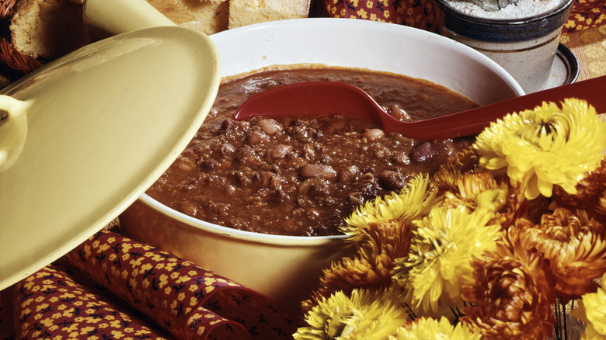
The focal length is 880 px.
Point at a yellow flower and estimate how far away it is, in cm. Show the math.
Position in the image: (444, 255)
Opposite edges: (408, 302), (481, 208)
Size in the image = sqrt((481 - 408)**2 + (302 - 208)**2) = 119 px
True size ~ 4.4 cm
Depth = focal length * true size / size in the image = 880 * 4.4 / 119 = 32.5 cm
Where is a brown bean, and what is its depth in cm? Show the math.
Position in the image: (318, 171)
Opposite edges: (301, 169), (336, 172)
Size in the image = sqrt((336 - 301)**2 + (172 - 169)**2) = 35 px
True size ~ 2.0 cm
Depth = focal length * true size / size in the image = 880 * 2.0 / 35 = 50.3 cm
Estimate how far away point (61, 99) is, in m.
0.398
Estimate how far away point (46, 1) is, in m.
0.561
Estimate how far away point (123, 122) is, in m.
0.381
